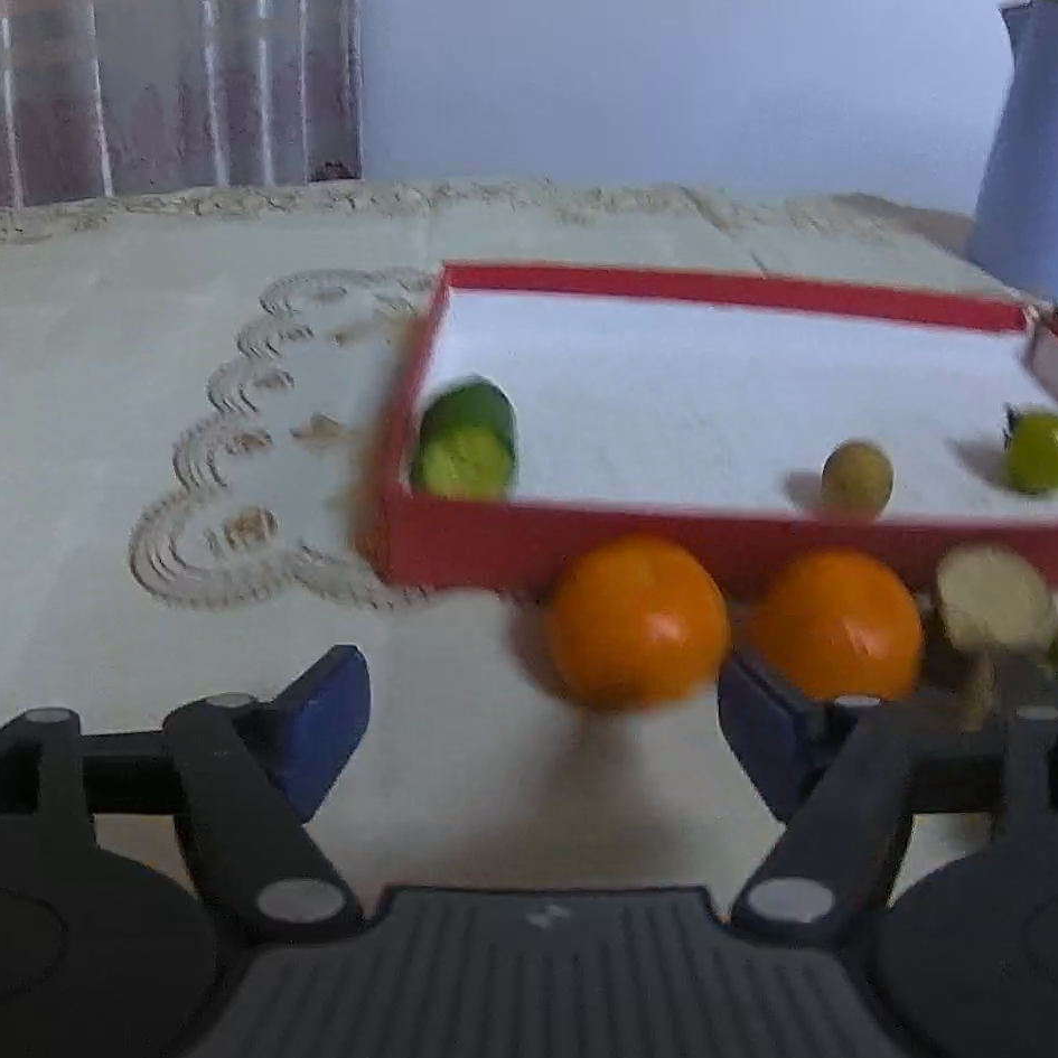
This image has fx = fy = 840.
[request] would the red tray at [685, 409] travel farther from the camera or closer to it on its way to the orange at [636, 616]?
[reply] Closer
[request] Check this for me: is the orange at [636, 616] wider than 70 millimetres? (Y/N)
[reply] N
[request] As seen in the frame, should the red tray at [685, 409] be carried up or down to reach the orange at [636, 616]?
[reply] Down
